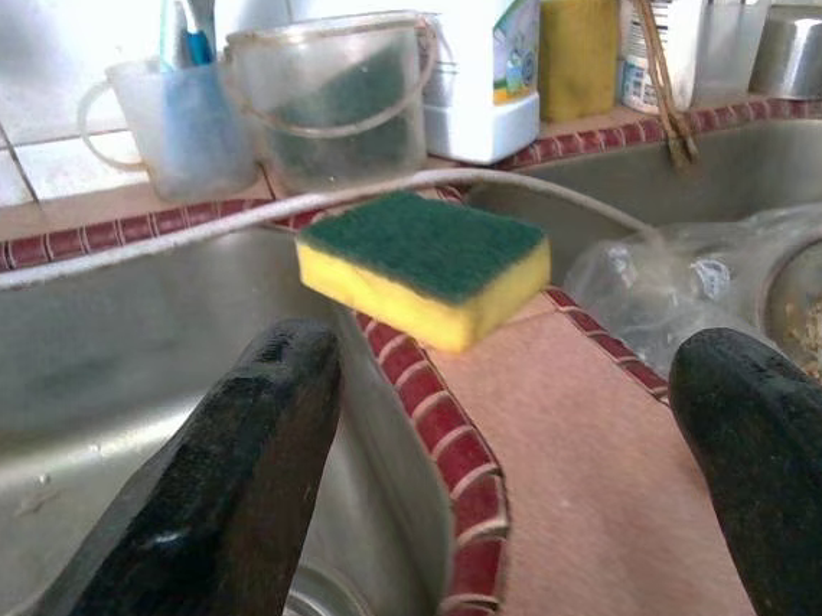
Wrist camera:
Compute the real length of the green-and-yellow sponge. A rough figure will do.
About 11 cm, I think.
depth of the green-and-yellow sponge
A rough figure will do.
The depth is 24 cm.
